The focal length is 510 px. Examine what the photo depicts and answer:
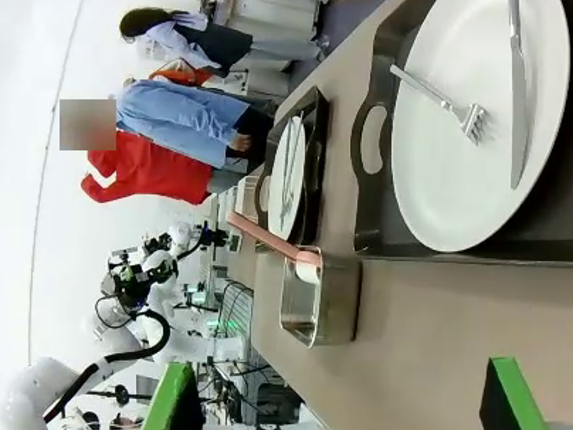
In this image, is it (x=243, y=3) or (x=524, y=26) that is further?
(x=243, y=3)

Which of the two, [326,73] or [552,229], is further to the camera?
[326,73]

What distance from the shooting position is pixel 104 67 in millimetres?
4542

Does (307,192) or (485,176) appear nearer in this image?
(485,176)

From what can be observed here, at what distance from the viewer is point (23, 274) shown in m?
4.377

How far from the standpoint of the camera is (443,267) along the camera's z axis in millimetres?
454

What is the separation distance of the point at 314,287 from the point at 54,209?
4.280 metres

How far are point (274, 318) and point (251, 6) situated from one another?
3652 mm

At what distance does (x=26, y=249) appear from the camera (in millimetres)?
4388

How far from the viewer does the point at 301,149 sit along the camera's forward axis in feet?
3.018

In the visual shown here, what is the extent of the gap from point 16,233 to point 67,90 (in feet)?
4.556

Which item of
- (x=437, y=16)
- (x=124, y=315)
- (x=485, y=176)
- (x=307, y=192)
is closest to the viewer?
(x=485, y=176)

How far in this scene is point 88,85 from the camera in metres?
4.513

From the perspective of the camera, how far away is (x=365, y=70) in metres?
0.713

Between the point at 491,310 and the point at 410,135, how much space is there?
0.206 metres

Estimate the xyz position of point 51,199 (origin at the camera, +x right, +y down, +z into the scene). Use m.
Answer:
(-2.172, -0.157, 4.438)

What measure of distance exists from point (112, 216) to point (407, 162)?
444.9cm

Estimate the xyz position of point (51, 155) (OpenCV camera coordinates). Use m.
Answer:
(-2.179, -0.557, 4.430)

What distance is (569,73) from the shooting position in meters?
0.313

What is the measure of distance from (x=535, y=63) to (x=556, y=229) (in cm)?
12.1

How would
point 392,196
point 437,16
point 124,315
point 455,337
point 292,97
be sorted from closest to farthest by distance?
point 455,337 < point 437,16 < point 392,196 < point 292,97 < point 124,315

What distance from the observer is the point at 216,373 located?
223.8 cm

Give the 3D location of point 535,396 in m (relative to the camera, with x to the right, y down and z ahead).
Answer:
(0.168, 0.124, 0.308)
